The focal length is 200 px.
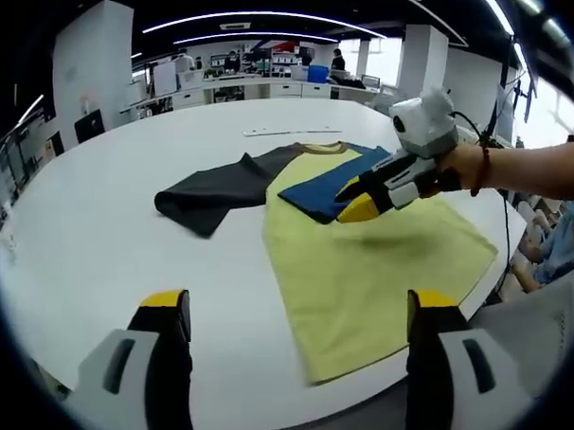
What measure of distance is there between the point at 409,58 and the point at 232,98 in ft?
14.388

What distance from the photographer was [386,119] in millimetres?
789

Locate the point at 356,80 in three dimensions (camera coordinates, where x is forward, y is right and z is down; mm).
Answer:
(2321, 1006, -1982)

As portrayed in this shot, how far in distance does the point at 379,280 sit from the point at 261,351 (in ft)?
0.469

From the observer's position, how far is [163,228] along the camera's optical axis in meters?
0.243

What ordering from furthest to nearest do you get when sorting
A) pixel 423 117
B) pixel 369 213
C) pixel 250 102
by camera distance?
pixel 250 102 > pixel 369 213 > pixel 423 117

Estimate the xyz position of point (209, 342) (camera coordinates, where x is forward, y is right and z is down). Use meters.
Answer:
(0.145, -0.071, 0.116)

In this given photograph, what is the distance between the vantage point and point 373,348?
0.465ft

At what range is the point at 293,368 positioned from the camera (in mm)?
132

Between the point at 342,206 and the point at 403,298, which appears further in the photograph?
the point at 342,206

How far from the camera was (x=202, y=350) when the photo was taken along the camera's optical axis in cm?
13.7

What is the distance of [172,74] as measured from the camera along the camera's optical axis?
1547 mm

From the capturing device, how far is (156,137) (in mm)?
531

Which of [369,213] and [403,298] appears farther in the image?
[369,213]

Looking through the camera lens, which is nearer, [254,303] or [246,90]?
[254,303]

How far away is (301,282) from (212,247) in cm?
11.2

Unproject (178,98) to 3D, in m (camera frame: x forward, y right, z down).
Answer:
(1.712, -1.230, -1.271)

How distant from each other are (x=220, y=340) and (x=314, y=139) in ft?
1.581

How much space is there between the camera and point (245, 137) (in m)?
0.491

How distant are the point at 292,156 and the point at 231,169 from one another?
0.414 feet

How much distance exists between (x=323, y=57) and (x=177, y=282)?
735.6 centimetres

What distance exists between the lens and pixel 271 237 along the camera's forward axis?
0.796 feet

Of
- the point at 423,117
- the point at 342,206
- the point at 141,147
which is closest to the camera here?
the point at 423,117
